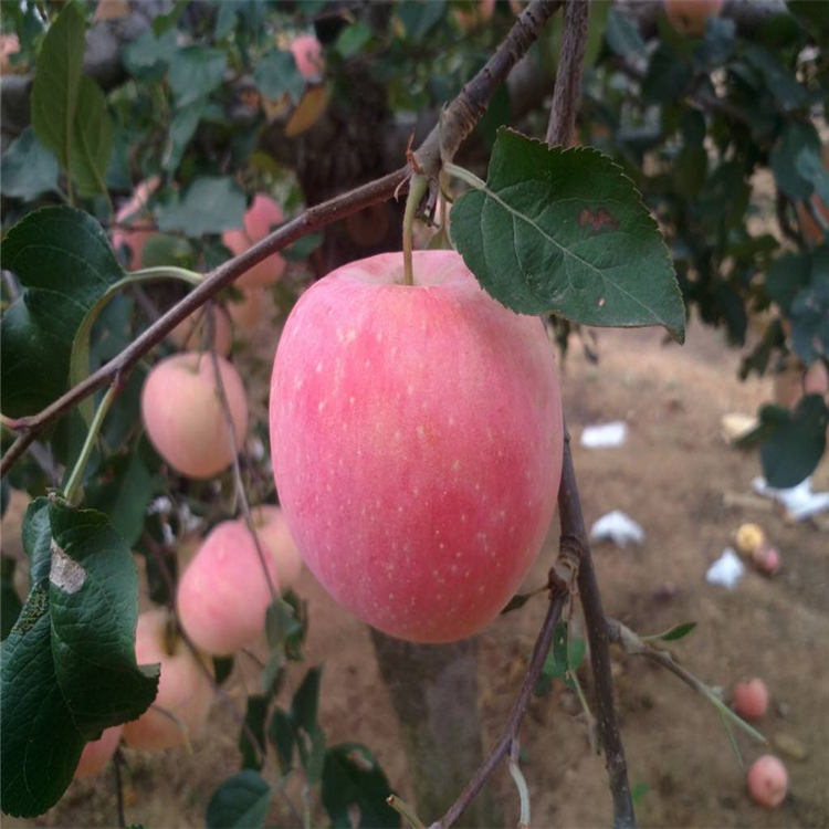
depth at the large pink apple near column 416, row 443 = 29.1 centimetres
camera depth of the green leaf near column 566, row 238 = 28.1 centimetres
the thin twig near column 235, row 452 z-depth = 47.3 centimetres
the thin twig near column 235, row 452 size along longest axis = 11.6 centimetres
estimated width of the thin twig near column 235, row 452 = 0.4 centimetres
